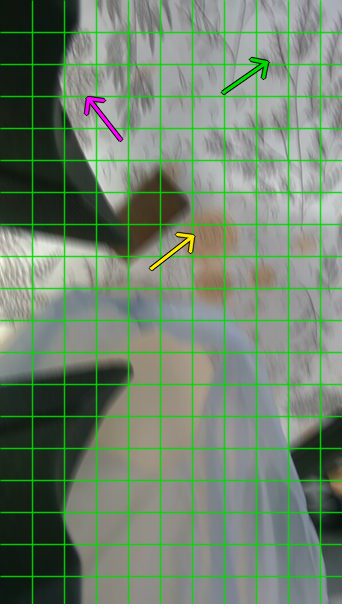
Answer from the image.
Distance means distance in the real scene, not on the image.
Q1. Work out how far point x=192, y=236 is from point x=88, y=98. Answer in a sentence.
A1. Between point x=192, y=236 and point x=88, y=98, the distance is 4.1 inches.

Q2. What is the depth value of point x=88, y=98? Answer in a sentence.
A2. Relative to the camera, point x=88, y=98 sits at a depth of 7.4 inches.

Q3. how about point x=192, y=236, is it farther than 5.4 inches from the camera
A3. yes

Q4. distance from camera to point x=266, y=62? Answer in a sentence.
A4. Point x=266, y=62 has a depth from the camera of 6.9 inches.

